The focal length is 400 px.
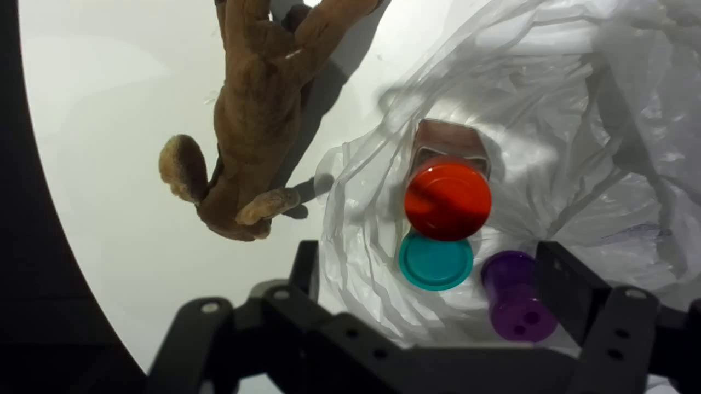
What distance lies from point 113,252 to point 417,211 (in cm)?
34.4

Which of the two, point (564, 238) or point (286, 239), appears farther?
point (286, 239)

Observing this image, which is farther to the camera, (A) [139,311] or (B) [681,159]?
(A) [139,311]

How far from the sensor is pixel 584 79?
26.1cm

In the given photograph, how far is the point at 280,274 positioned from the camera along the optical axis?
38.0 centimetres

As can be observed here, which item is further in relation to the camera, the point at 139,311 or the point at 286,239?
the point at 139,311

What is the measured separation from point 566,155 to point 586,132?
0.020 metres

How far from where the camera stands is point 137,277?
0.416 meters

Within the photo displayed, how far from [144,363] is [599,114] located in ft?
1.677

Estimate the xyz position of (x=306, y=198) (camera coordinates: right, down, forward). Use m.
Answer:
(-0.038, 0.000, 0.342)

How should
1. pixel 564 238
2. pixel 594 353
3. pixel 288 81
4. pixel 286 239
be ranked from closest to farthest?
pixel 594 353 < pixel 288 81 < pixel 564 238 < pixel 286 239

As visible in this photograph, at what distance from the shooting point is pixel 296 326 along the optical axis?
9.8cm

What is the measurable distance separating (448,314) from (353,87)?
20.0cm

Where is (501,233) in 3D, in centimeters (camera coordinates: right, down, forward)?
(11.8, 2.7, 31.6)

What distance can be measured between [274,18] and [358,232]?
0.555 ft

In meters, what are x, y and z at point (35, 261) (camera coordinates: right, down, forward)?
(-1.180, 0.235, 1.499)

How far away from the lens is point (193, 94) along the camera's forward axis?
0.326 meters

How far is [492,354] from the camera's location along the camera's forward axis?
94 millimetres

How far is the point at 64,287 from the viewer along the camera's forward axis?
1.521 metres

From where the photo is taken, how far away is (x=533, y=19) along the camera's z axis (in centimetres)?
23.9

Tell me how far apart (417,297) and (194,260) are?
22.1 cm

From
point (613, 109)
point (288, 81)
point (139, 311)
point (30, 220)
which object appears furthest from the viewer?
point (30, 220)

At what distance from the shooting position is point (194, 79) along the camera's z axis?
0.321m
